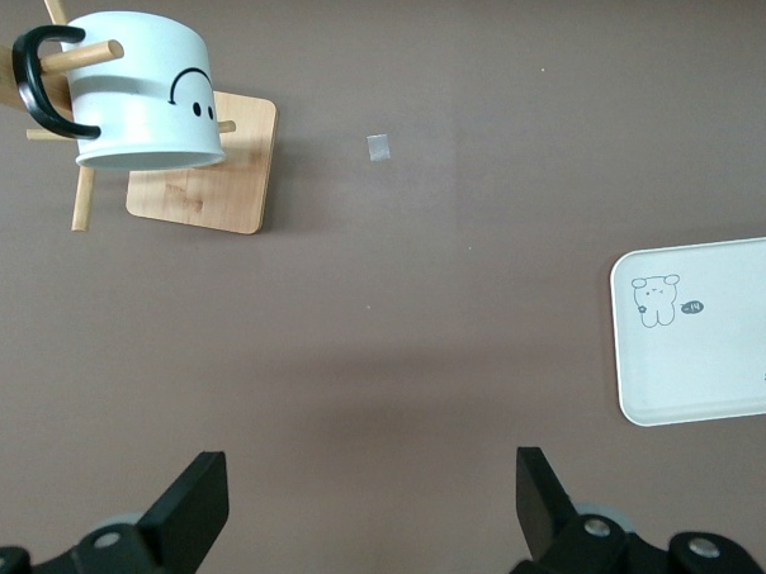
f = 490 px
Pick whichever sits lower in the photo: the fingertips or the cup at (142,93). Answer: In the photo, the fingertips appear lower than the cup at (142,93).
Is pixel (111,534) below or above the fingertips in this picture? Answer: In the picture, pixel (111,534) is below the fingertips.
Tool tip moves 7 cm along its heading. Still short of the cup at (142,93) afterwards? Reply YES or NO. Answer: YES
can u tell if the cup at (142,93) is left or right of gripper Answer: To reach the cup at (142,93), the hand has to go left.
